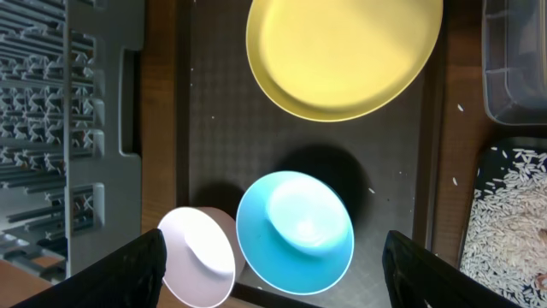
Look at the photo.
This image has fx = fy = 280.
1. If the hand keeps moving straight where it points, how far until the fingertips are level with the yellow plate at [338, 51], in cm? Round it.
23
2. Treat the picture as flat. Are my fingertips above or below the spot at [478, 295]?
above
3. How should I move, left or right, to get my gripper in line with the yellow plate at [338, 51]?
right
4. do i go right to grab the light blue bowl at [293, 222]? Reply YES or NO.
YES
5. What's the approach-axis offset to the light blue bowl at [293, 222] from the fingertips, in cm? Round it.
18
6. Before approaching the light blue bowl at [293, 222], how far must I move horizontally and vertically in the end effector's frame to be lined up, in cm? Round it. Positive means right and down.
[2, 13]
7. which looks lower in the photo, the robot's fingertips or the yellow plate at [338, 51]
the robot's fingertips
